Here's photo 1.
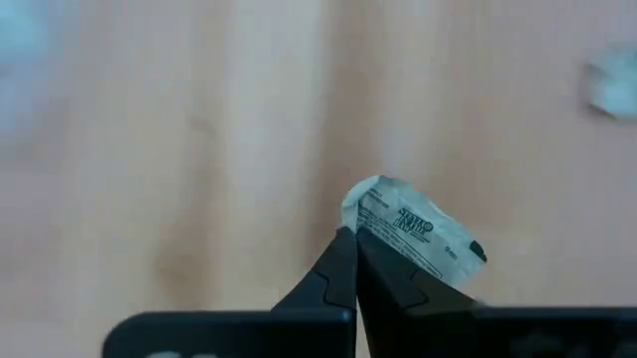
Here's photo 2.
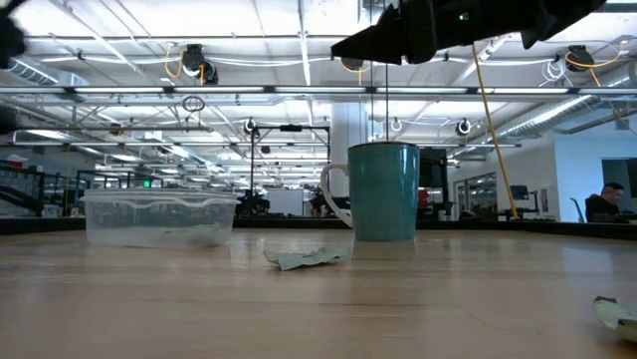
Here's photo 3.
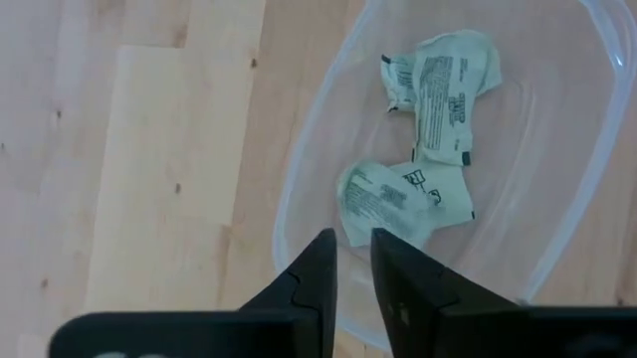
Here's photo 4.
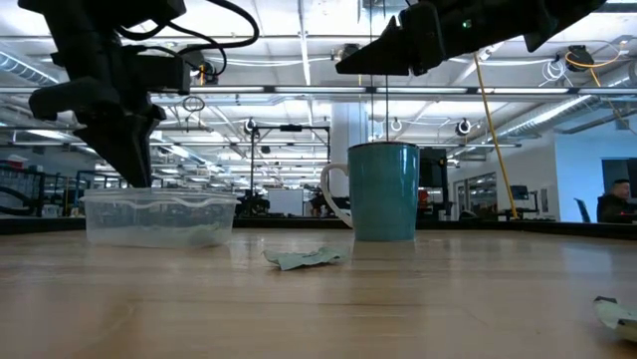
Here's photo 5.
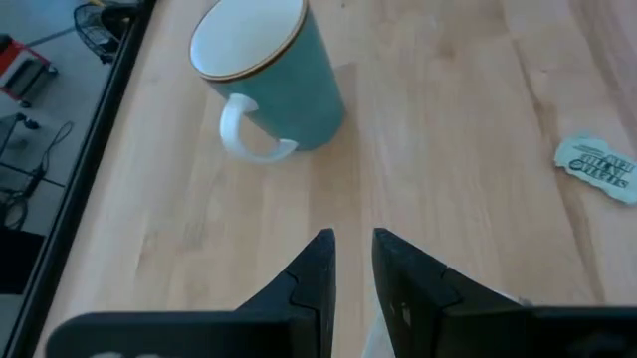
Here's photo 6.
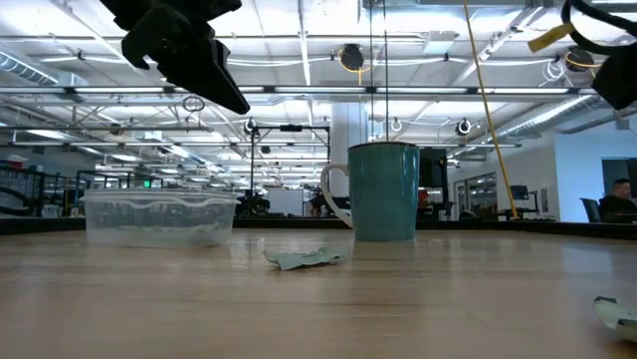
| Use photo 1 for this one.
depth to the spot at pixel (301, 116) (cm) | 12.7 |
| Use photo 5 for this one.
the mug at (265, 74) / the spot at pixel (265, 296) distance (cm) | 17.4 |
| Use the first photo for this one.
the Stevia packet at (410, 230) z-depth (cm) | 11.0 |
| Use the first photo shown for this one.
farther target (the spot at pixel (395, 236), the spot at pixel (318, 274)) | spot at pixel (395, 236) |
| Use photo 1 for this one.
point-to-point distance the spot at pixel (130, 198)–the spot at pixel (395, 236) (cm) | 10.4 |
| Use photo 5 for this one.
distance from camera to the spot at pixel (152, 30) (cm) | 51.5 |
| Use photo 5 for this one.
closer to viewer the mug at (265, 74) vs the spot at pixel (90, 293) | mug at (265, 74) |
